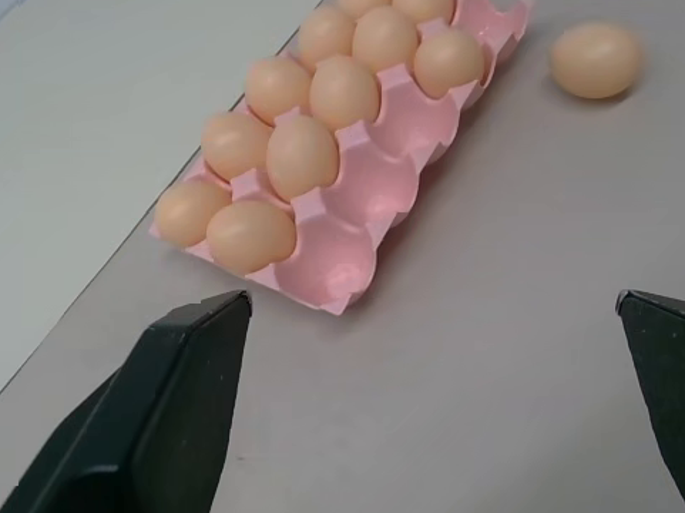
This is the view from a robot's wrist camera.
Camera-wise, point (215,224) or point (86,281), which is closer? That would be point (215,224).
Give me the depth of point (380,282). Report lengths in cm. Depth: 28.8 cm.
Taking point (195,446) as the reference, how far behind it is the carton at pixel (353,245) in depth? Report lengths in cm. Around 20.0 cm, I think.
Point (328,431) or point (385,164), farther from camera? Point (385,164) is further away.
